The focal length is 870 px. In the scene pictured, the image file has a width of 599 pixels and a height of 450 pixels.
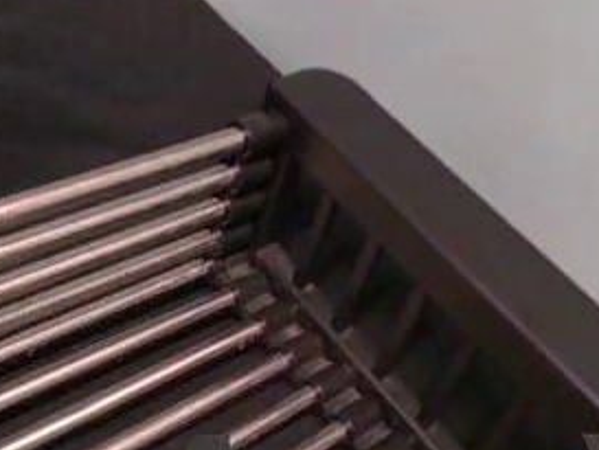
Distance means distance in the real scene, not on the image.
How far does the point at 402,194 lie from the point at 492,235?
0.031 meters

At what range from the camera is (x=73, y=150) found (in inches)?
15.12

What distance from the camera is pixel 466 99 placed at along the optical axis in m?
0.381

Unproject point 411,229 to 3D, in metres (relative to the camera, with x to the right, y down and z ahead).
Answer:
(0.035, 0.001, 0.262)

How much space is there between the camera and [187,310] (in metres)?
0.313

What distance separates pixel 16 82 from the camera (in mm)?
408

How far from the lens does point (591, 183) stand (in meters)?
0.342

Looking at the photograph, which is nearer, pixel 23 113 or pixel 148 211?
pixel 148 211

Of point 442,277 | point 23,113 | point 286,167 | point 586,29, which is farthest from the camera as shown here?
point 23,113

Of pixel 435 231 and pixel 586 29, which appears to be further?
pixel 586 29

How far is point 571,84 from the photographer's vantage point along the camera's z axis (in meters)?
0.336

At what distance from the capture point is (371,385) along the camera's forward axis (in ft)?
0.986

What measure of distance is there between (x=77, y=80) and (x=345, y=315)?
0.193m

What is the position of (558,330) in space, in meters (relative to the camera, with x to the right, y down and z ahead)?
(0.074, 0.030, 0.242)

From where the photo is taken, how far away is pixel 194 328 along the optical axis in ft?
1.036

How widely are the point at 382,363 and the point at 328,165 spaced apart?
0.234 ft

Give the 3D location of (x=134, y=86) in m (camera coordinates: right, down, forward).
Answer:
(-0.079, -0.068, 0.427)

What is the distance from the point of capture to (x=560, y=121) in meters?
0.345

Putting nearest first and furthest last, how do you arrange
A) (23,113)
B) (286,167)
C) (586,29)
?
(286,167) < (586,29) < (23,113)

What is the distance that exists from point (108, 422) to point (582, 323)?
5.96 inches

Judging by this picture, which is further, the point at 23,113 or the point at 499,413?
the point at 23,113

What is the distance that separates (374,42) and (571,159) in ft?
0.392

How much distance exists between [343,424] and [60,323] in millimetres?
100
